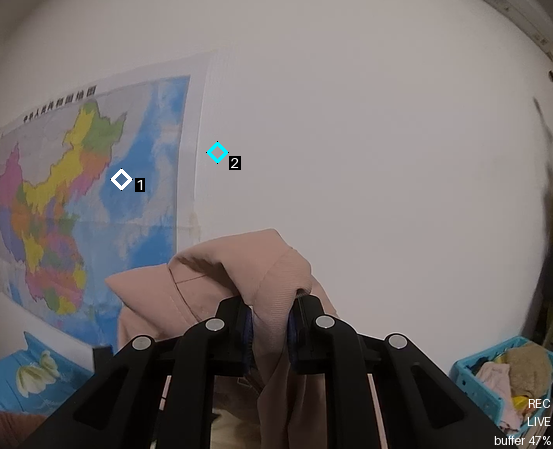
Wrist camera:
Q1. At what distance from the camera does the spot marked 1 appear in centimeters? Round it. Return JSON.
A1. {"value_cm": 39}

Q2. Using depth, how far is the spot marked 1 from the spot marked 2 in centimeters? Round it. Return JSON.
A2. {"value_cm": 20}

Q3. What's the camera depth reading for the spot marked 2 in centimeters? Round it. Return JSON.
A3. {"value_cm": 38}

